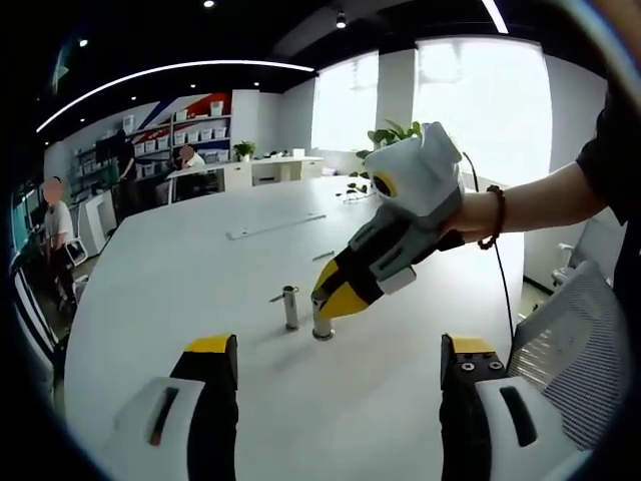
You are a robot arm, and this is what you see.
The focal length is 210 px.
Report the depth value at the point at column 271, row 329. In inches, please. about 9.9 inches
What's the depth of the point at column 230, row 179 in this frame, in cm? about 262.3 centimeters
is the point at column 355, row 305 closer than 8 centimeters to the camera no
